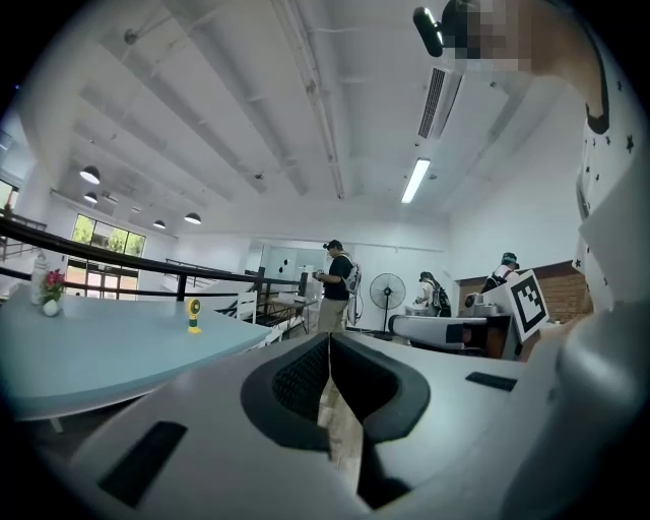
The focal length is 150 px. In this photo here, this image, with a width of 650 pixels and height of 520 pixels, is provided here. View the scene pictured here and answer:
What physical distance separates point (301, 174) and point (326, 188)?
2.689 ft

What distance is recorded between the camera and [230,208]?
197.56 inches

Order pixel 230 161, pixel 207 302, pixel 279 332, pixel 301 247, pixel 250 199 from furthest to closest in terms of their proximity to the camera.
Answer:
pixel 301 247 → pixel 250 199 → pixel 230 161 → pixel 207 302 → pixel 279 332

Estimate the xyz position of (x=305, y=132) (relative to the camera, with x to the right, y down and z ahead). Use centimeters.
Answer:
(-39.9, -235.7, 239.3)

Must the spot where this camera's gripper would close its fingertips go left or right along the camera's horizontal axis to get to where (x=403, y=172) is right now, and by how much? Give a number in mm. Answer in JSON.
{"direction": "right", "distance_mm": 1625}

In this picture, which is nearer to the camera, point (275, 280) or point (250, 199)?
point (275, 280)

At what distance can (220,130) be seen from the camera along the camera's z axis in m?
2.31

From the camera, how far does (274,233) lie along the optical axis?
14.997ft

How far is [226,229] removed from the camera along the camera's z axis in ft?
16.01

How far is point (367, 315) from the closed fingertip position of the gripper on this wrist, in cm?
385.7

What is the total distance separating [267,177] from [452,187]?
469.1cm

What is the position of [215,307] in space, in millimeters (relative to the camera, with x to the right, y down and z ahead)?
(-2368, 1054, 2792)

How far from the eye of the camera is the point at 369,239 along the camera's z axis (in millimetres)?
3872

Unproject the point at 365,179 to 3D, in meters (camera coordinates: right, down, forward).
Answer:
(0.916, -1.877, 3.360)

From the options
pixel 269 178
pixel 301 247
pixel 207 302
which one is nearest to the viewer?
pixel 207 302

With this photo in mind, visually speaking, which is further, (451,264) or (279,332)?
(451,264)

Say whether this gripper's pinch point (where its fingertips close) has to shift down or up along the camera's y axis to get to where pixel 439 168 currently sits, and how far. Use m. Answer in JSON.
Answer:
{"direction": "up", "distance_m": 1.760}

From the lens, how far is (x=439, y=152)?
1.96m

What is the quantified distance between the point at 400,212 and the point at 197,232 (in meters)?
7.31

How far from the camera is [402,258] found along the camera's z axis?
142.32 inches

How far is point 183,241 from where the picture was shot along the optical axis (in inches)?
202.57

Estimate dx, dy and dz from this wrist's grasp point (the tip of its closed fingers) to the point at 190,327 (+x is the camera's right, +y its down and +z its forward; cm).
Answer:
(-63.6, 26.8, 42.5)

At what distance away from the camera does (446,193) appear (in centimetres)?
285.3

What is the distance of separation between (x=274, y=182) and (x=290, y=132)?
1973 millimetres

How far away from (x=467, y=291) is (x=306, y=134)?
180.57 inches

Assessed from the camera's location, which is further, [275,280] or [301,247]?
[301,247]

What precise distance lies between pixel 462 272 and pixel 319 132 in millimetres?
3955
